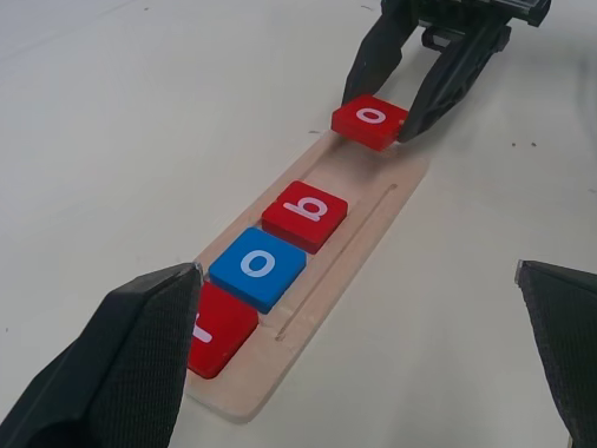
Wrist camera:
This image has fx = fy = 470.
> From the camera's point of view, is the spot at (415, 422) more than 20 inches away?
no
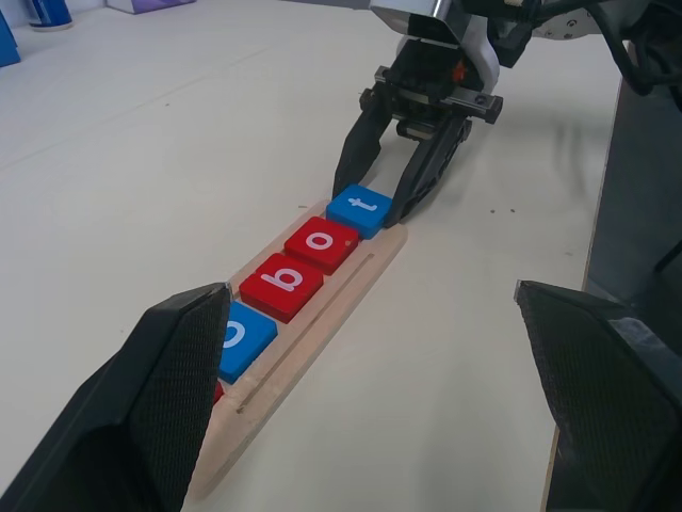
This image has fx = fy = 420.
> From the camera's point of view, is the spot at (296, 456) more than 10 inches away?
no
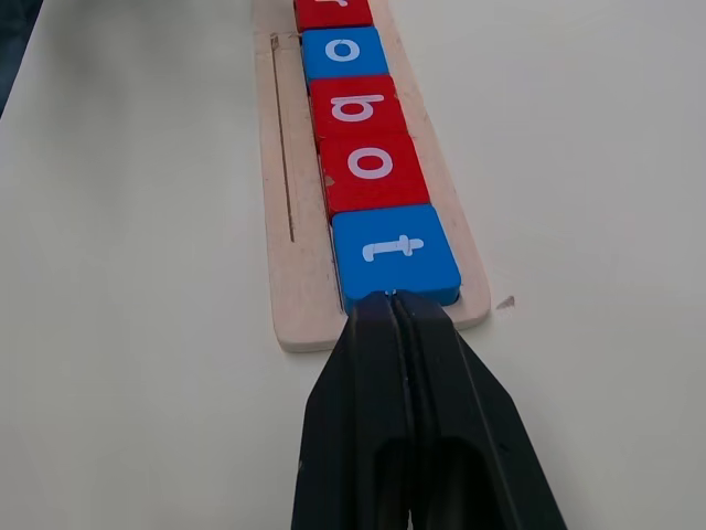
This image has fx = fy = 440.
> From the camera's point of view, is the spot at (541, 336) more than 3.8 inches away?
yes
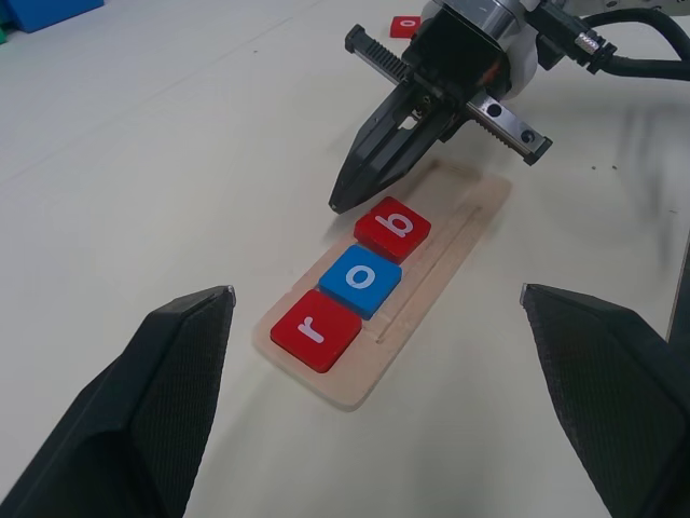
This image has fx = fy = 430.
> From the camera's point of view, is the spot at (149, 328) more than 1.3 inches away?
yes
